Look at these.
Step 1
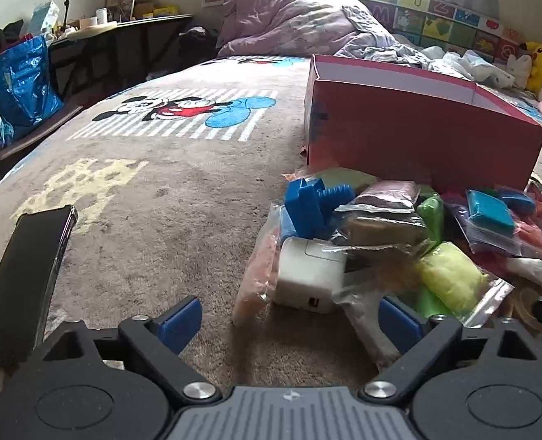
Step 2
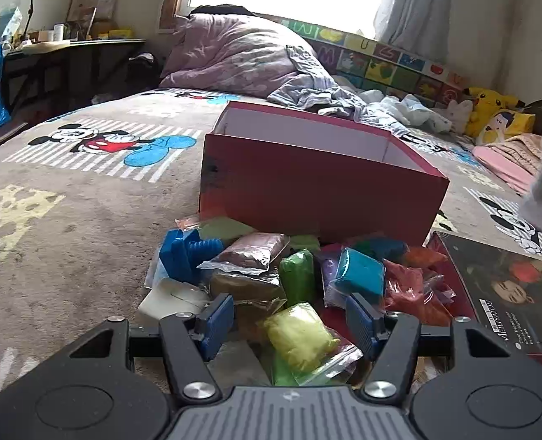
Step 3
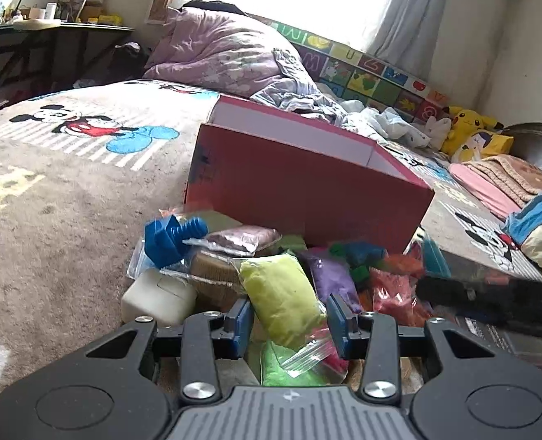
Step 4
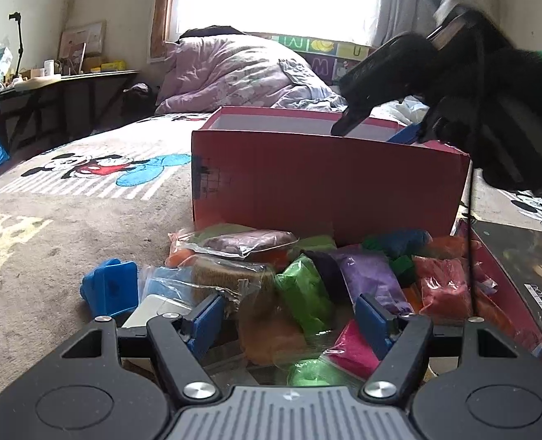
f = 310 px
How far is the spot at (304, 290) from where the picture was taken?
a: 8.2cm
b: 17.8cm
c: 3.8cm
b: 17.8cm
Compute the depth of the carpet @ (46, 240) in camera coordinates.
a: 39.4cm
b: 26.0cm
b: 26.0cm
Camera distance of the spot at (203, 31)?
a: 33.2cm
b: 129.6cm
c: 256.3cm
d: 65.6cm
b: 129.6cm
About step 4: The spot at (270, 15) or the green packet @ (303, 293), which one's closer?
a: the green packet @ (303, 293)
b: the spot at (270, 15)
a: the green packet @ (303, 293)
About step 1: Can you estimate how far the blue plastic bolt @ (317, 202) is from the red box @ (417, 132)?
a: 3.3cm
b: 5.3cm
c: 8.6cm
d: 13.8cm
d: 13.8cm
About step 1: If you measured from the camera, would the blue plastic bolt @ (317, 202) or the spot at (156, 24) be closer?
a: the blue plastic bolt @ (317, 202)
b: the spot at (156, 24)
a: the blue plastic bolt @ (317, 202)
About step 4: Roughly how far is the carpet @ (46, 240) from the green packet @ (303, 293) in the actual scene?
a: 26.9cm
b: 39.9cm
a: 26.9cm
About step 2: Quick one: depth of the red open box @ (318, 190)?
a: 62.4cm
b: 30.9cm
b: 30.9cm
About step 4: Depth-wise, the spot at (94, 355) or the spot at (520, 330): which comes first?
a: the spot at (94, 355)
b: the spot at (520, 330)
a: the spot at (94, 355)
